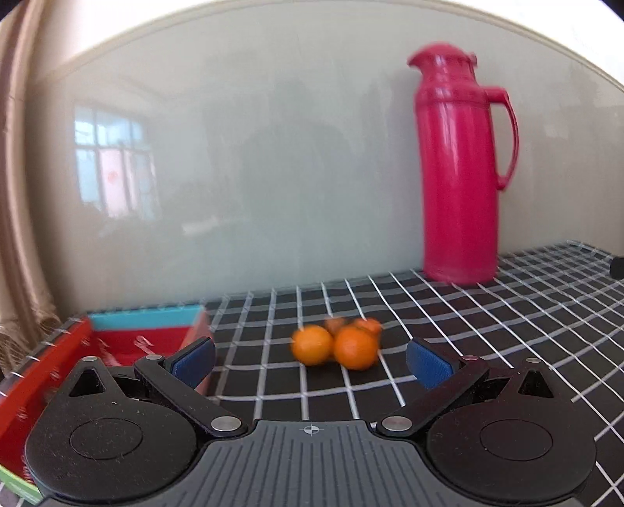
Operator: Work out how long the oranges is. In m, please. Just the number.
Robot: 0.080
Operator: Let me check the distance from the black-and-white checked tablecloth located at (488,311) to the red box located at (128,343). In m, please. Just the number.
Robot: 0.445
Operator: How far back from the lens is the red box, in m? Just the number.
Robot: 0.292
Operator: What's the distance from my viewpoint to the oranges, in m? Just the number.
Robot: 0.260
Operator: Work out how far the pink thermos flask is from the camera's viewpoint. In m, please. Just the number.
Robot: 0.367
